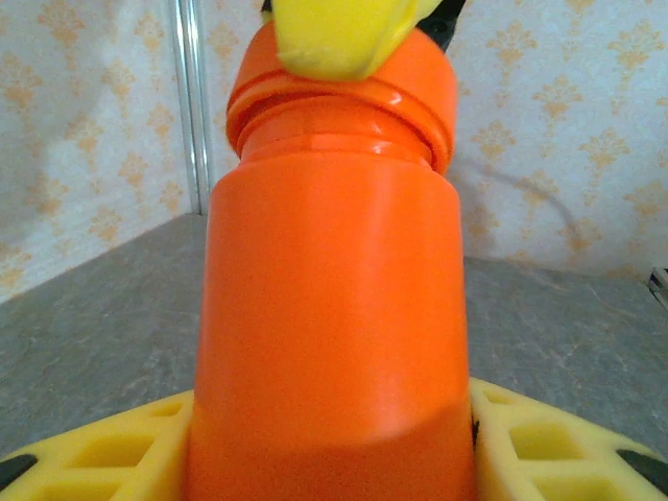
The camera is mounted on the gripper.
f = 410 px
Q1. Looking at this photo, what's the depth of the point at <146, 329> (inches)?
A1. Roughly 16.1 inches

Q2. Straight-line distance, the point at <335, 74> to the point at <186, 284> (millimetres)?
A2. Roughly 465 millimetres

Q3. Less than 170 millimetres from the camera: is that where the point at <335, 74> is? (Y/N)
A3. Y

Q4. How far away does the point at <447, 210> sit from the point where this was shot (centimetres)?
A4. Roughly 7.1 centimetres

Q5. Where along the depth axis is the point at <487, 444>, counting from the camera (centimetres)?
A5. Roughly 6.2 centimetres

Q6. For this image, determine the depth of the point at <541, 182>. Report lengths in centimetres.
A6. Roughly 58.2 centimetres

